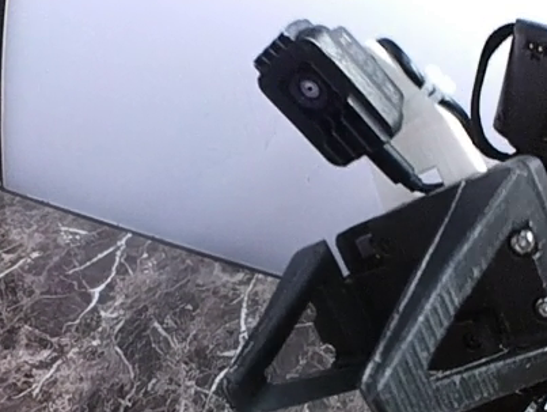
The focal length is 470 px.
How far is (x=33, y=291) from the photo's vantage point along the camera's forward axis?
44.7cm

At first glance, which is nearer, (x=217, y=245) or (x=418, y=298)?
(x=418, y=298)

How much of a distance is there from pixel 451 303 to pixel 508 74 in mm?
146

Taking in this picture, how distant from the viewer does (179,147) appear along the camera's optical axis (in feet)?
2.016

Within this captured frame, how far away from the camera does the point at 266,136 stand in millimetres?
579

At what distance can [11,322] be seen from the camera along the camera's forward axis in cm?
39.9

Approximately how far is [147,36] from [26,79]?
0.227 metres

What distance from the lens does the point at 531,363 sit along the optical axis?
0.108 meters

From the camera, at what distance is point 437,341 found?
3.90 inches

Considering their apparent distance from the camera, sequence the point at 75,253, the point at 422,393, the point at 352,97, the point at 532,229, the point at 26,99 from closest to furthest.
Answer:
1. the point at 422,393
2. the point at 532,229
3. the point at 352,97
4. the point at 75,253
5. the point at 26,99

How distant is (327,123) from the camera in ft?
0.556

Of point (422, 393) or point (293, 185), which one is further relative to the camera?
point (293, 185)

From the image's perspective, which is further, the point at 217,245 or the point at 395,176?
the point at 217,245

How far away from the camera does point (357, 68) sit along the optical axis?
15.4cm

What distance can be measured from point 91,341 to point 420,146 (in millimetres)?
361

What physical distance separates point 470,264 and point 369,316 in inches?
3.56

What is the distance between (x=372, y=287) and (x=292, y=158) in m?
0.402

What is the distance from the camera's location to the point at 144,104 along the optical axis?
23.69 inches

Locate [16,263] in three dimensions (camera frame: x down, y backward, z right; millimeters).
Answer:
(60, -482, -298)

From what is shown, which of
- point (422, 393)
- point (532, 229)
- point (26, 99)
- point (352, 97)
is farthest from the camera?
point (26, 99)

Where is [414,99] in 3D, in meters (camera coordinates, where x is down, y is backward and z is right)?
(-0.040, -0.165, 0.052)

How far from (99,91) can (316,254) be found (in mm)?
530

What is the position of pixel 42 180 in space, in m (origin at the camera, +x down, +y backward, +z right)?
(-0.047, -0.697, -0.375)
